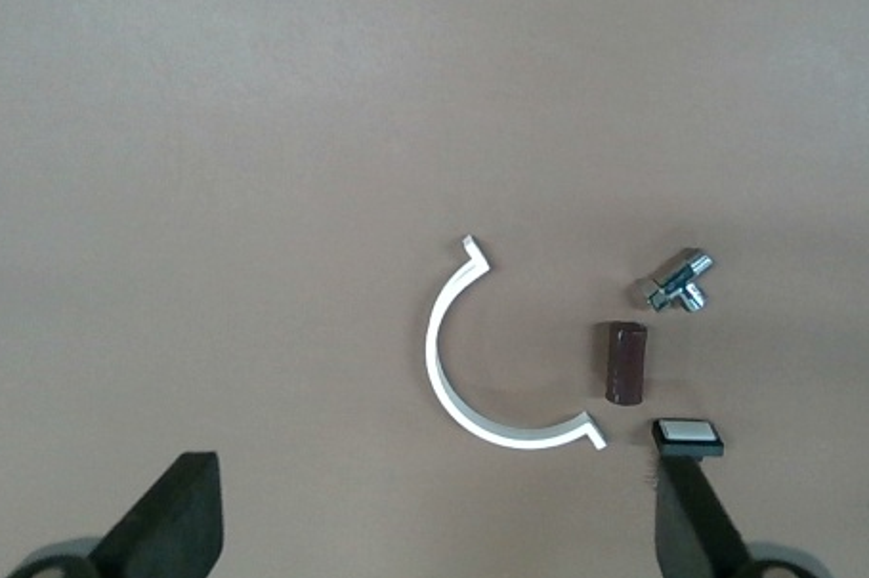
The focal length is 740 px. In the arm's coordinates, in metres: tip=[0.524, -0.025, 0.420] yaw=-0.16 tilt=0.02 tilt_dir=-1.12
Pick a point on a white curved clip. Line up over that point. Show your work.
White curved clip: pixel (468, 418)
Going straight down, the gripper lands at: (467, 244)
Offset right in the image ≈ -0.002 m
Offset up in the image ≈ -0.139 m
Image right, in the arm's axes = (cos(yaw), sin(yaw)) = (cos(-0.16), sin(-0.16)) = (0.987, -0.159)
Image up, in the arm's axes = (-sin(yaw), cos(yaw)) = (0.159, 0.987)
Move = offset right × image right + offset up × image up = -0.002 × (0.987, -0.159) + (-0.139) × (0.159, 0.987) = (-0.024, -0.137) m
Target = tip + move = (0.524, -0.025) + (-0.024, -0.137) = (0.500, -0.162) m
Distance to move = √((-0.024)² + (-0.137)²) = 0.139 m
Lined up to begin with (within 0.02 m)? 0.139 ≥ 0.02, so no
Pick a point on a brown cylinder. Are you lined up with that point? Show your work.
Brown cylinder: pixel (625, 334)
Going straight down, the gripper lands at: (467, 244)
Offset right in the image ≈ 0.121 m
Offset up in the image ≈ -0.073 m
Image right, in the arm's axes = (cos(yaw), sin(yaw)) = (cos(-0.16), sin(-0.16)) = (0.987, -0.159)
Image up, in the arm's axes = (-sin(yaw), cos(yaw)) = (0.159, 0.987)
Move = offset right × image right + offset up × image up = 0.121 × (0.987, -0.159) + (-0.073) × (0.159, 0.987) = (0.108, -0.091) m
Target = tip + move = (0.524, -0.025) + (0.108, -0.091) = (0.632, -0.116) m
Distance to move = √(0.108² + (-0.091)²) = 0.141 m
Lined up (within 0.02 m)? 0.141 ≥ 0.02, so no
